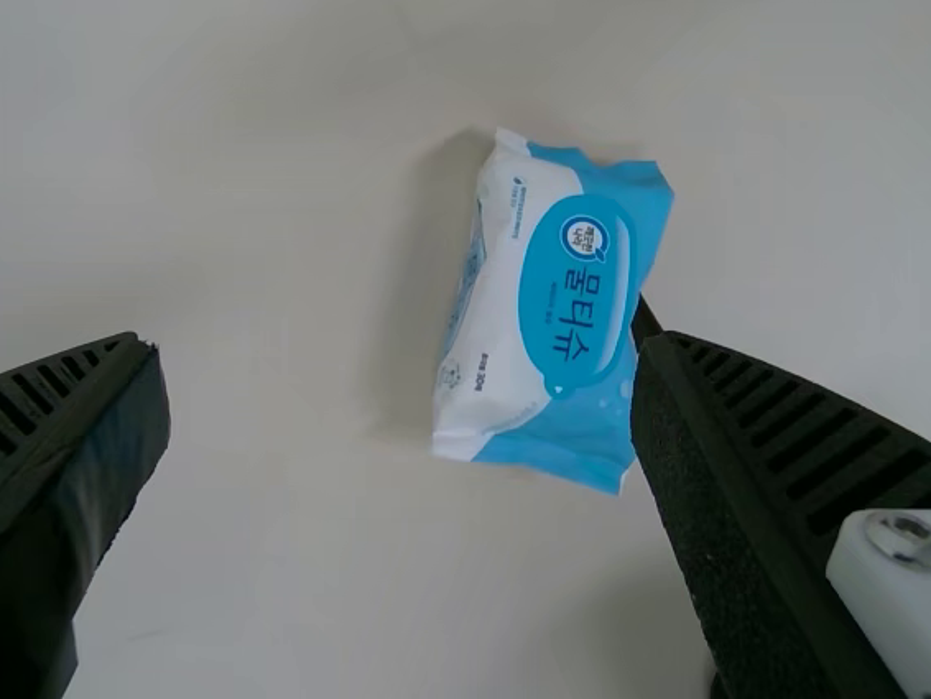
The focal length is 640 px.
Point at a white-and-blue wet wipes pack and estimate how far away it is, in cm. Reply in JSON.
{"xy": [533, 390], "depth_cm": 24.6}
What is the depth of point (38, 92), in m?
0.279
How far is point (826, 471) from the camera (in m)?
0.078
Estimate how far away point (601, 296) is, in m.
0.252
